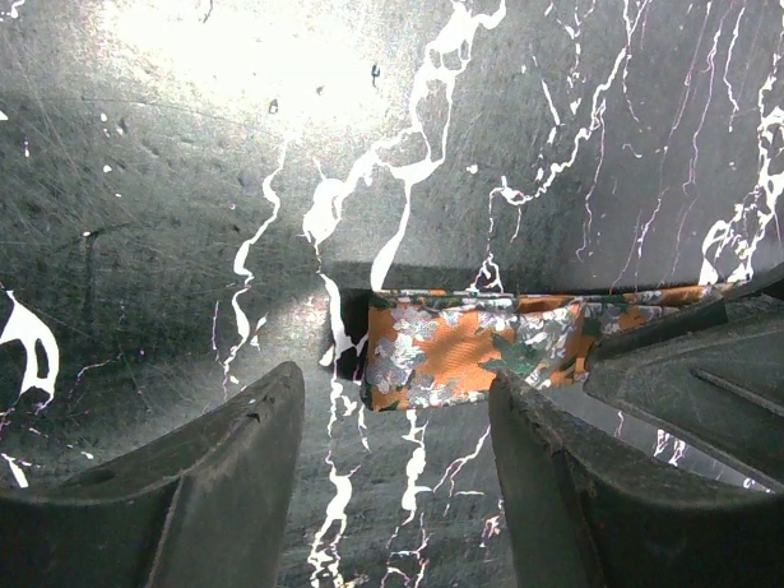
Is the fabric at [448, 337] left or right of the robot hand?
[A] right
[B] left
[A]

